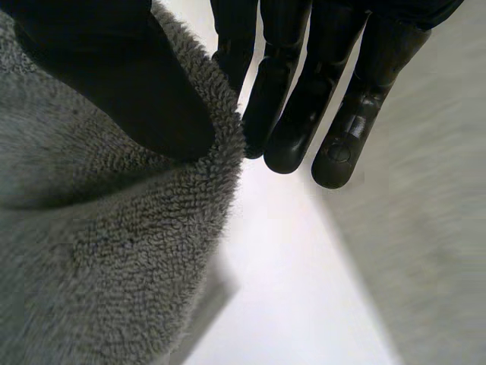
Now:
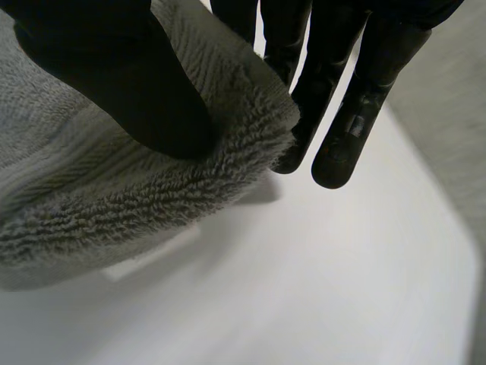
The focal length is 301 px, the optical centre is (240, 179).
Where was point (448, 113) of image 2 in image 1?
[395, 255]
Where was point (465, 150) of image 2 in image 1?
[409, 295]
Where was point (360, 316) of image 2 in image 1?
out of view
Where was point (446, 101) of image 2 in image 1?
[393, 244]
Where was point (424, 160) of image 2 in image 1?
[372, 295]
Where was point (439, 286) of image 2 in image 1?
out of view
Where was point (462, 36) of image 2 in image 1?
[409, 189]
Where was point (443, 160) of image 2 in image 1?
[389, 300]
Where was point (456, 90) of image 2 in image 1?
[402, 236]
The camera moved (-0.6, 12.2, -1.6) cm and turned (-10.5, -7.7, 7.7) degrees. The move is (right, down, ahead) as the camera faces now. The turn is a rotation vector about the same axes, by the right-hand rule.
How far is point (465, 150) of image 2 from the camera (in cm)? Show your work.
Same point in image 1: (409, 295)
Lens distortion: small
Corrected for the turn = (409, 295) rotated by (10.5, 7.7, -7.7) degrees = (468, 216)
Disparity in y = 216 − 150 = 66 px
Pixels from centre = 216 − 179 = 37 px
Depth = (focal length × move down − pixels from centre × move ahead) ÷ disparity = (301 × 12.2 − 37 × (-1.6)) ÷ 66 = (3672.2 − (-59.2)) ÷ 66 = 3731.4 ÷ 66 = 56.5 cm
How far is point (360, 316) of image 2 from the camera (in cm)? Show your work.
Same point in image 1: out of view, so can't triangulate
Depth by eye ≈ 32.0 cm
